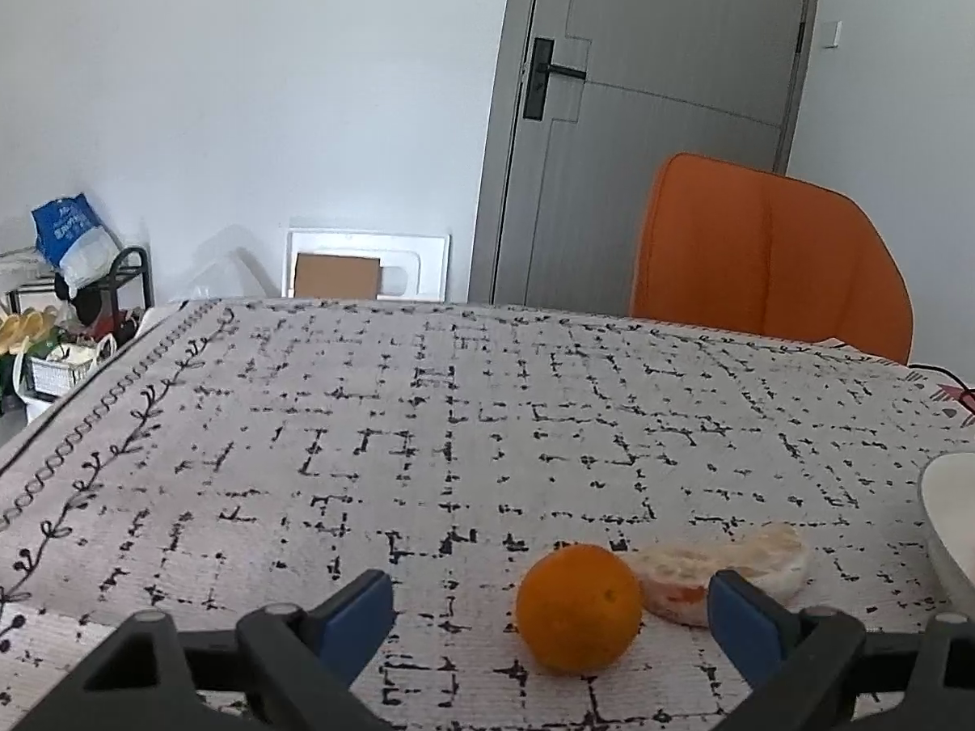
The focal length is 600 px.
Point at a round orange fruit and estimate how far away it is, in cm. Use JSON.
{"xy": [580, 598], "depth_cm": 17.7}
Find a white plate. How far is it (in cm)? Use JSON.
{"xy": [970, 493], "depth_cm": 27.9}
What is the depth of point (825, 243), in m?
0.783
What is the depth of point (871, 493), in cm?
31.4
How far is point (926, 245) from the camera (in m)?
1.040
